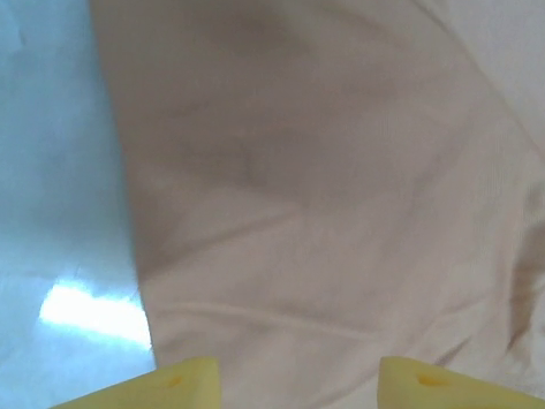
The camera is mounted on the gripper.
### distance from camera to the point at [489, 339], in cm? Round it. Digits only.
16

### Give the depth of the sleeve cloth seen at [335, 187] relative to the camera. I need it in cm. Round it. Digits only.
13

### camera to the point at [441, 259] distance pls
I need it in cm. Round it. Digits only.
14

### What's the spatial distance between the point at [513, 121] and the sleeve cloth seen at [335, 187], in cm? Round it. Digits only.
6

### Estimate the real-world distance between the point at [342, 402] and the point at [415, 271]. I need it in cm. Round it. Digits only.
5

